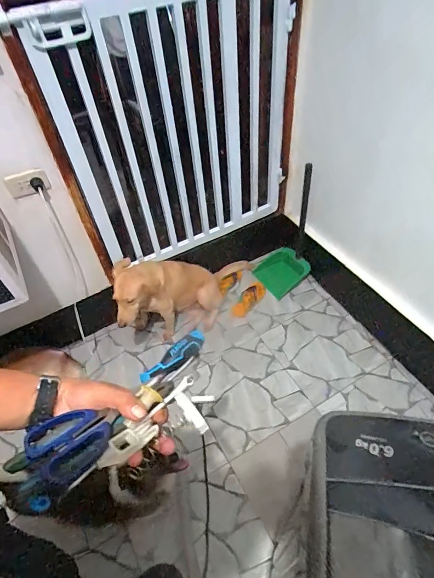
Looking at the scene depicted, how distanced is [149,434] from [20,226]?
3.700 ft

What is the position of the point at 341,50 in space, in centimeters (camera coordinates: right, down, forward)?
(44.8, -85.7, 126.1)

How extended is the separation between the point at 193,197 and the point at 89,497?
1.222 m

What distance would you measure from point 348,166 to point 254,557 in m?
1.606

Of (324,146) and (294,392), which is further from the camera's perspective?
(324,146)

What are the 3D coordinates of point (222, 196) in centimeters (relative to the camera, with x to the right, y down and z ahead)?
(2.7, -43.6, 166.0)

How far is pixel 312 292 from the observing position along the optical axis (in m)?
1.831

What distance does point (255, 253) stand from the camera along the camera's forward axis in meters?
2.010

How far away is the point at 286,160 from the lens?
5.418 ft

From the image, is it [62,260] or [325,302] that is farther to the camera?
[325,302]

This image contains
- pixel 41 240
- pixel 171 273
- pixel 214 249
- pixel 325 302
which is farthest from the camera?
pixel 214 249

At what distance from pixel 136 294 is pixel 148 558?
34.08 inches

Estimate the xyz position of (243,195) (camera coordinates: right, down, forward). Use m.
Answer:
(0.127, -0.456, 1.716)

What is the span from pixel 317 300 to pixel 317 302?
0.041 ft

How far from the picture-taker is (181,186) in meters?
1.580

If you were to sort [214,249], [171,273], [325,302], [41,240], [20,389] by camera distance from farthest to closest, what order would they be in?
[214,249] → [325,302] → [171,273] → [41,240] → [20,389]

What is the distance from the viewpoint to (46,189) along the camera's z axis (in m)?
1.156

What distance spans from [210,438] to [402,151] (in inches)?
57.52

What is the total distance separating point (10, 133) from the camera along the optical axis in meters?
1.017

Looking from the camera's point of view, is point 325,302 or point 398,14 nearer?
point 398,14

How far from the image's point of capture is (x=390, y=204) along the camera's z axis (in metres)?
1.669

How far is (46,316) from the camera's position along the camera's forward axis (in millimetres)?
1572

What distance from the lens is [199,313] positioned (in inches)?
70.03
